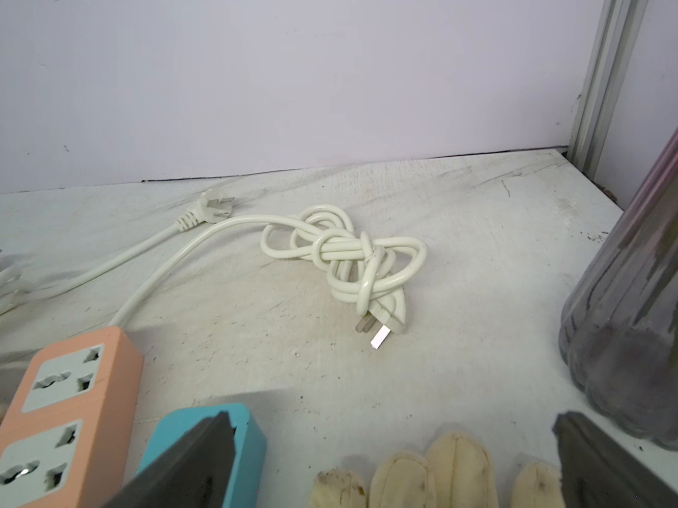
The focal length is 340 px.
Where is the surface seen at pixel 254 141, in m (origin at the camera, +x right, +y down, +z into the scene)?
(-0.104, -0.135, 0.452)

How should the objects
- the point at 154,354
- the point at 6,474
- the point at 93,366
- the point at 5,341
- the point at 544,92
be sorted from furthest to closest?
1. the point at 544,92
2. the point at 5,341
3. the point at 154,354
4. the point at 93,366
5. the point at 6,474

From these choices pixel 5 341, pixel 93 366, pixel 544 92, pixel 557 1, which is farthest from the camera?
pixel 544 92

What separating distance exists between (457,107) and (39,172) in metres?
0.54

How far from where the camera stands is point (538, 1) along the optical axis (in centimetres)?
34.8

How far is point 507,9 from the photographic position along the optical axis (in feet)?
1.16

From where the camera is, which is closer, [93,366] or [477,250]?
[93,366]

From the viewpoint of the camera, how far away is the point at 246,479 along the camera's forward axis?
0.582ft

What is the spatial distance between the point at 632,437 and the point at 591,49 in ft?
1.35

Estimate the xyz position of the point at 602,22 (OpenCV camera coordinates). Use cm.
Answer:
(30.8, -25.3, 34.8)

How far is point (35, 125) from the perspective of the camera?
45.1 cm

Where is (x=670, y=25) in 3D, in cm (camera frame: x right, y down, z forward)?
(32.8, -21.1, 28.4)

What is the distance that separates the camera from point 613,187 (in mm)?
379

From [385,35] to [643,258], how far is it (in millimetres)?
340

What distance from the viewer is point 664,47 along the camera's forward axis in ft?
0.96

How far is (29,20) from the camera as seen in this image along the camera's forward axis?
0.39 m

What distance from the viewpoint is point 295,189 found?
17.18 inches

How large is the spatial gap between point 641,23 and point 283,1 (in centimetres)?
38.8

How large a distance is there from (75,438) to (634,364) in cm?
29.3

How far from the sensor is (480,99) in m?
0.41

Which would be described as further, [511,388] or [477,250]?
[477,250]

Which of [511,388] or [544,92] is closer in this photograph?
[511,388]

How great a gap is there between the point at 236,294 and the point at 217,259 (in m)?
0.06
